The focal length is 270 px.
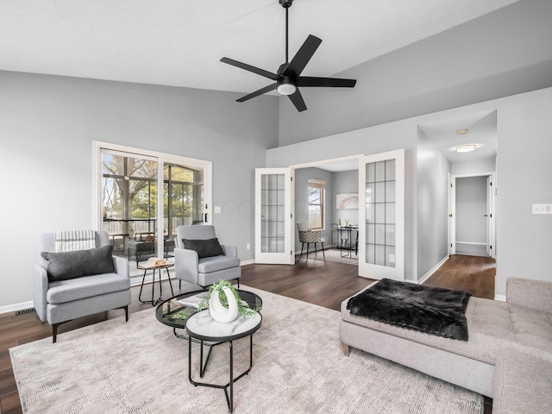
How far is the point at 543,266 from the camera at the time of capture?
3.13m

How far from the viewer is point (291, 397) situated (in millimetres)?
1669

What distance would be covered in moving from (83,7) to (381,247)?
4.77 meters

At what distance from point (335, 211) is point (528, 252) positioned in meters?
5.55

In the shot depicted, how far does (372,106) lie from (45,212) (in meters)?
5.42

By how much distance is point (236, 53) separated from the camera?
3.85 m

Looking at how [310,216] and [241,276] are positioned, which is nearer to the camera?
[241,276]

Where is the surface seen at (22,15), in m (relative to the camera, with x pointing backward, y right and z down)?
(-2.28, -2.17, -1.64)

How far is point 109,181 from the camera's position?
4.06 metres

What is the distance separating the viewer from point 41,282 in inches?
94.7

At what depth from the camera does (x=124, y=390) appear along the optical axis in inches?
68.4

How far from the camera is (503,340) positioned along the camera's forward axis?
5.08 feet

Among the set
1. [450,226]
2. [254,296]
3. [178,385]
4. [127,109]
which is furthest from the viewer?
[450,226]

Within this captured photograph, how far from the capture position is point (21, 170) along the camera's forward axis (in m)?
3.15

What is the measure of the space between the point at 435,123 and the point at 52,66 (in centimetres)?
515

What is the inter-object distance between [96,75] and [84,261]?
250 cm

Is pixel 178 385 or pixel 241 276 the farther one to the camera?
pixel 241 276

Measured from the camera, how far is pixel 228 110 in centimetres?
548

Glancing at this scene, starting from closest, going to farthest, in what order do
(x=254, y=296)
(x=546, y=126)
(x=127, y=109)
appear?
1. (x=254, y=296)
2. (x=546, y=126)
3. (x=127, y=109)

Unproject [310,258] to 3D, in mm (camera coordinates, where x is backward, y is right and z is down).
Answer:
(-6590, 843, 1269)

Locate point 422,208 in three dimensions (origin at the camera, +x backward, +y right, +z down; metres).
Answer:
(-4.43, 2.43, 0.02)

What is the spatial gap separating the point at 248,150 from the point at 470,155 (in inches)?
201

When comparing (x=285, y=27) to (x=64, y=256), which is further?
(x=285, y=27)
